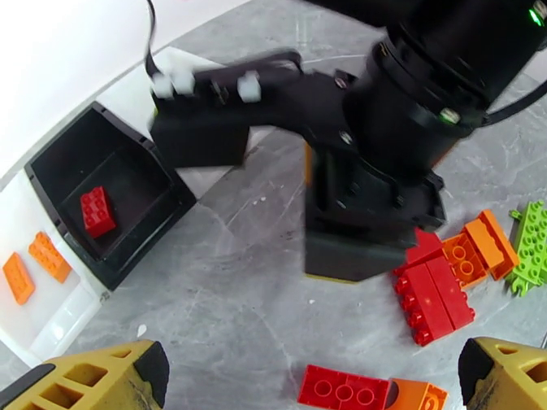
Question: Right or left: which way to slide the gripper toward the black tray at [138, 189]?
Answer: I'd say left.

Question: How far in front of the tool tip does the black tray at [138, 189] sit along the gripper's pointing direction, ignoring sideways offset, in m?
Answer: 0.248m more.

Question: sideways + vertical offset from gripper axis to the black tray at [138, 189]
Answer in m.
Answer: Move the gripper 0.197m left and 0.067m down.

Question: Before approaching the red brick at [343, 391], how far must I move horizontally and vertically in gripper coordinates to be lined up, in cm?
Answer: Move the gripper 1.9cm right and 14.4cm down.

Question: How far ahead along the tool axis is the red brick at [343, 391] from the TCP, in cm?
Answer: 6.9cm forward.

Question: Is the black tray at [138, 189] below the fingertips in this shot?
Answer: No.

